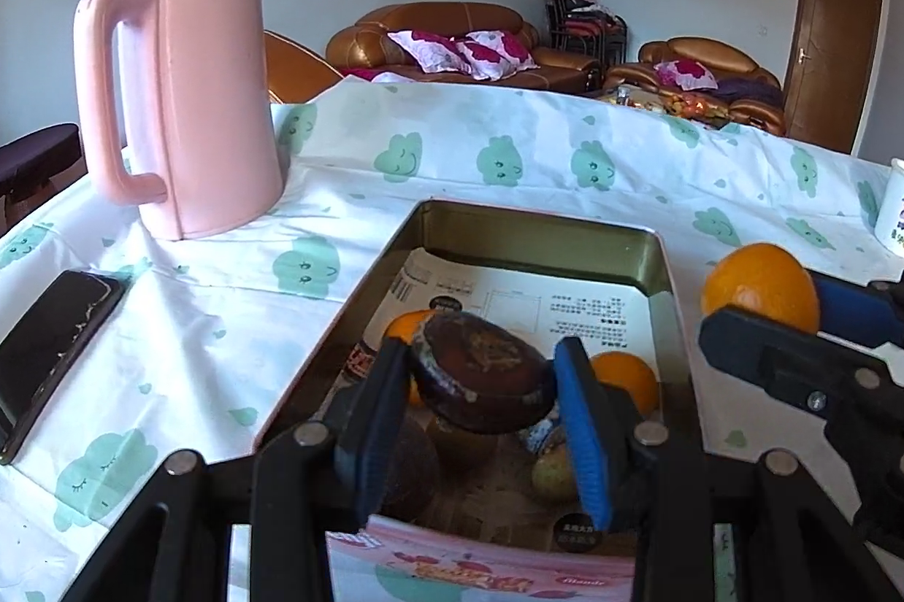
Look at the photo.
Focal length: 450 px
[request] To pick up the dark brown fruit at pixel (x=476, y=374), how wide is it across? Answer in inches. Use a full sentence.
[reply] The width across the dark brown fruit at pixel (x=476, y=374) works out to 1.5 inches.
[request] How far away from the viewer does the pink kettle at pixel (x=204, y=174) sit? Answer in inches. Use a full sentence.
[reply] The range from the camera to the pink kettle at pixel (x=204, y=174) is 11.4 inches.
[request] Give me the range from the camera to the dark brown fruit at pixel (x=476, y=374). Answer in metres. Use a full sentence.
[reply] The estimated depth of the dark brown fruit at pixel (x=476, y=374) from the camera is 0.108 metres.
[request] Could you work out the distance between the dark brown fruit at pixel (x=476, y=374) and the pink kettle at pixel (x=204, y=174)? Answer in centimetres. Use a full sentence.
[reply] The Euclidean distance from the dark brown fruit at pixel (x=476, y=374) to the pink kettle at pixel (x=204, y=174) measures 28.8 centimetres.
